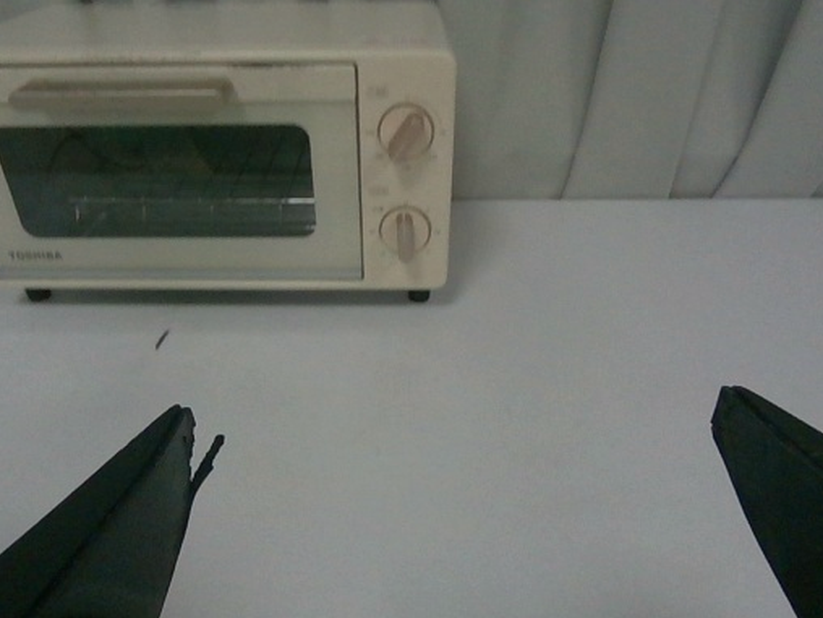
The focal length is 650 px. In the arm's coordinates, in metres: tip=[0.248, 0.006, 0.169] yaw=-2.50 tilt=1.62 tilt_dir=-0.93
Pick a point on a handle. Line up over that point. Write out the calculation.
Handle: at (42, 94)
Going straight down, the gripper lands: below the image
Error right in the image ≈ -0.229 m
Error up in the image ≈ 0.347 m
Image right, in the arm's axes = (cos(yaw), sin(yaw)) = (cos(-2.50), sin(-2.50)) = (-0.801, -0.598)
Image up, in the arm's axes = (-sin(yaw), cos(yaw)) = (0.598, -0.801)
Move = error right · image right + error up · image up = -0.229 · (-0.801, -0.598) + 0.347 · (0.598, -0.801) = (0.391, -0.141) m
Goal = tip + move = (0.248, 0.006) + (0.391, -0.141) = (0.639, -0.135) m
Distance to move = √(0.391² + (-0.141)²) = 0.416 m
Lined up before the move (within 0.02 m)? 0.416 ≥ 0.02, so no
